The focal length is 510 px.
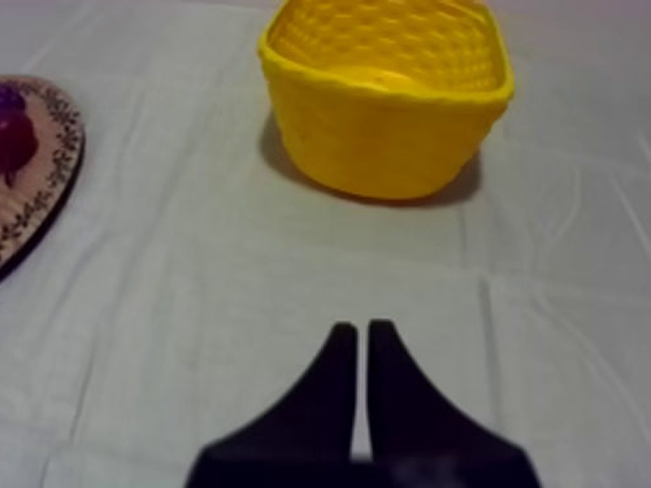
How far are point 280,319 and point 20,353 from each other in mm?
165

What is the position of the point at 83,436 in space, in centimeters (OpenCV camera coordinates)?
(-13.3, 10.2, 23.6)

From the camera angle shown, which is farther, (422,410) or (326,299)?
(326,299)

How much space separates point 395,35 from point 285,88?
21.4 centimetres

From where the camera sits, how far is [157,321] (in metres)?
0.290

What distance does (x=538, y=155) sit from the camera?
44.7 centimetres

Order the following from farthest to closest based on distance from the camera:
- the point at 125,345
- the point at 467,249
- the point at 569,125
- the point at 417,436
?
the point at 569,125
the point at 467,249
the point at 125,345
the point at 417,436

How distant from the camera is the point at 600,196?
42.1cm

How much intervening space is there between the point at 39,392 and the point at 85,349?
3.9 cm

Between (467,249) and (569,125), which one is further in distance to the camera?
(569,125)

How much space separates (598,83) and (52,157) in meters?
0.642

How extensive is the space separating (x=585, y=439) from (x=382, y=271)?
6.78 inches

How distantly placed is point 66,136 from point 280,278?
0.726ft

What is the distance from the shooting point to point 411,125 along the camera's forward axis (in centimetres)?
30.9

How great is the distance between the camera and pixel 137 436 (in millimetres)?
241

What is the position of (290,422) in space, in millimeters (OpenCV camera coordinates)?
(-6, 29, 78)

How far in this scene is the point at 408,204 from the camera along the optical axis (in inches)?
15.00

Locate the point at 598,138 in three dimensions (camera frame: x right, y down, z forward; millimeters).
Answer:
(298, -119, 490)

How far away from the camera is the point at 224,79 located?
1.534ft

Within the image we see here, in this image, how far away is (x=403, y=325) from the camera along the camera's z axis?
12.14 inches

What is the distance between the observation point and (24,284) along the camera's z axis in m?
0.292

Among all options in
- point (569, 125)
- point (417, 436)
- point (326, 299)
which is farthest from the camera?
point (569, 125)

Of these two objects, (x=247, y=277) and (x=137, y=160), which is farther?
(x=137, y=160)
